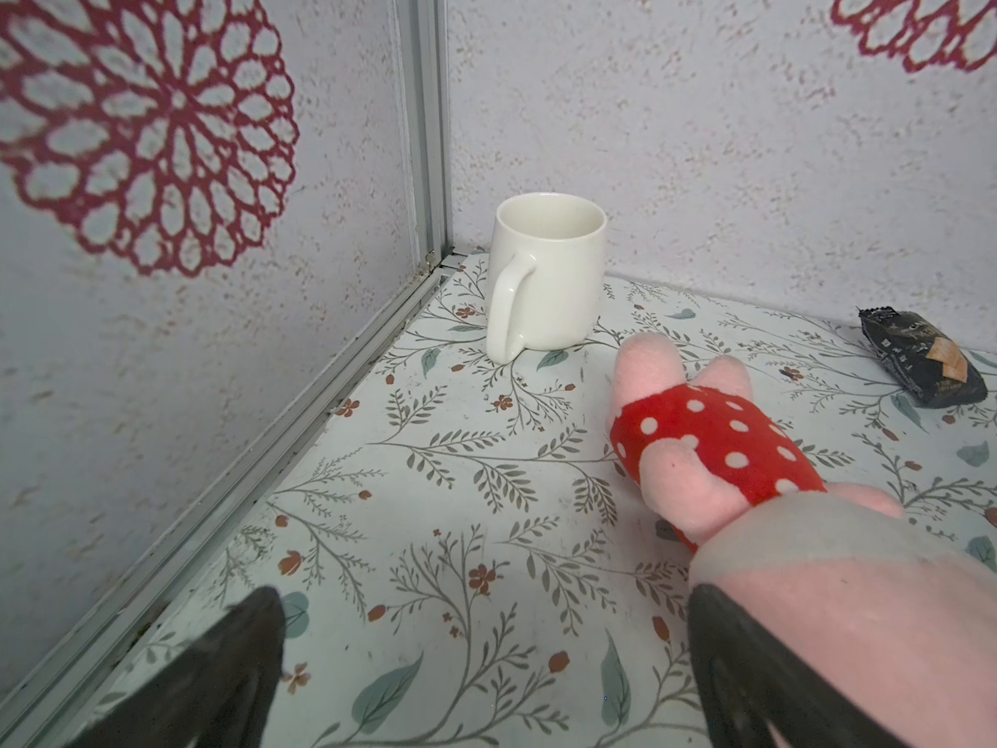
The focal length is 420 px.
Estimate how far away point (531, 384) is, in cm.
30.3
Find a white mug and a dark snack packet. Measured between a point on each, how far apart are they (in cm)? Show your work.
White mug: at (547, 271), depth ≈ 27.8 cm
Dark snack packet: at (918, 356), depth ≈ 29.0 cm
Offset across the image ≈ 26.6 cm
Depth offset = 29.0 − 27.8 = 1.2 cm
Distance = √(offset across the image² + depth offset²) = √(26.6² + 1.2²) = 26.6 cm
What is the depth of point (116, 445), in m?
0.228
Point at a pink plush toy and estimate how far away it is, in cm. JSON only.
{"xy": [718, 446], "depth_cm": 18.1}
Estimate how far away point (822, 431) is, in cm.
27.3
